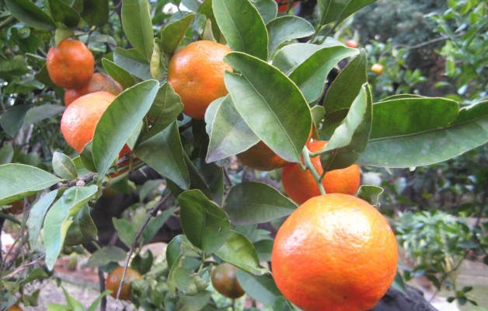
Based on the photo, the length of the green leaf at <270, 105> is estimated at 8.1 cm.
Side to side, the width of the ripe orange at <199, 75> is about 6.0 cm.
The green leaf at <270, 105> has a width of 4.1 cm.
